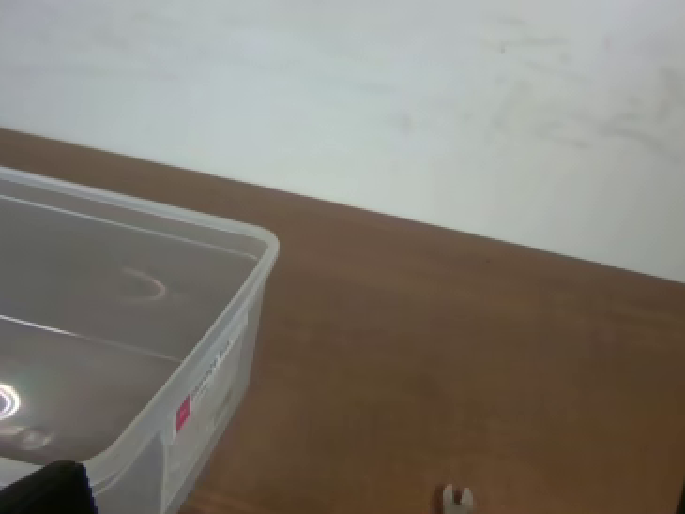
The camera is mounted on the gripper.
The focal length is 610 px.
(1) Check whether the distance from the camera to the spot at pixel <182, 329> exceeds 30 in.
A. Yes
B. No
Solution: B
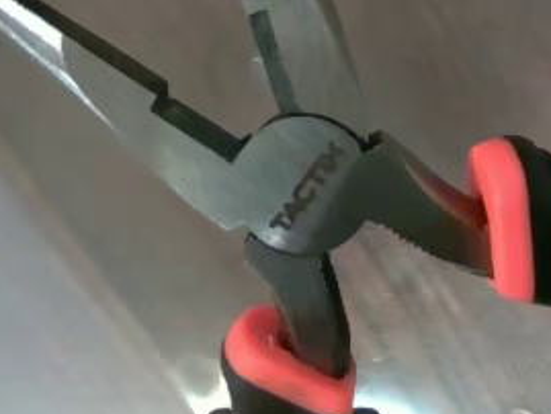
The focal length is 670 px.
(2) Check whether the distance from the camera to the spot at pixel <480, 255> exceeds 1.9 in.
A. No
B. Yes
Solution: B
